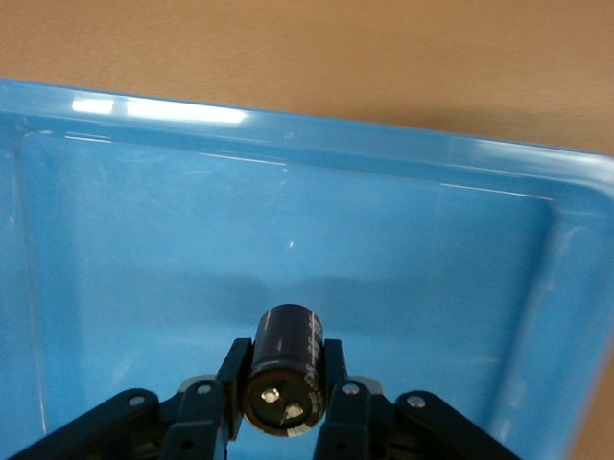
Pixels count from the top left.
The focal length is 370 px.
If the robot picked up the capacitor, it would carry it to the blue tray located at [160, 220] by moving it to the left in the frame.
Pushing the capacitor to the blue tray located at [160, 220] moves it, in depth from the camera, farther
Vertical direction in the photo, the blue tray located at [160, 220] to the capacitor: down.
